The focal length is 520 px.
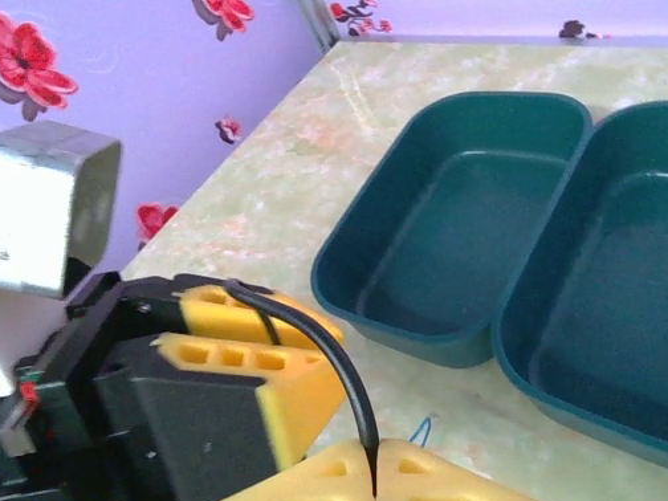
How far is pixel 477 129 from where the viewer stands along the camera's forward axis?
0.48 metres

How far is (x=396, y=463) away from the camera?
80 millimetres

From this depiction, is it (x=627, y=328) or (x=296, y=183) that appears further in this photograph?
(x=296, y=183)

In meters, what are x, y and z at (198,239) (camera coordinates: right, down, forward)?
(-0.162, -0.013, 0.630)

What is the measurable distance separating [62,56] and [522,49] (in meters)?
0.53

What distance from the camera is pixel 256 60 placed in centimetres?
79.6

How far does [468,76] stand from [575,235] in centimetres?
29.5

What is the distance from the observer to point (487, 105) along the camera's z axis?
0.46 m

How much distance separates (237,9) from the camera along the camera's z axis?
75.3 cm

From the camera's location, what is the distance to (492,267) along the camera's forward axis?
1.353 ft

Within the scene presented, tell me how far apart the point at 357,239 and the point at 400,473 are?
0.37 meters

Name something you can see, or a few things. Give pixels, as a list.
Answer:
- black cable (338, 361)

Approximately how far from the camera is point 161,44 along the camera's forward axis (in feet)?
2.29

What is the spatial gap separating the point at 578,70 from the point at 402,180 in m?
0.23

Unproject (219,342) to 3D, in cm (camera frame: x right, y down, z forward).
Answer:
(-3.7, 3.0, 17.0)

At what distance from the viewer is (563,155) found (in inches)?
17.18

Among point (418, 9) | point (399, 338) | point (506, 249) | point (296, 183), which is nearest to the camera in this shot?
point (399, 338)

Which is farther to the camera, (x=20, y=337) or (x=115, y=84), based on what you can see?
(x=115, y=84)
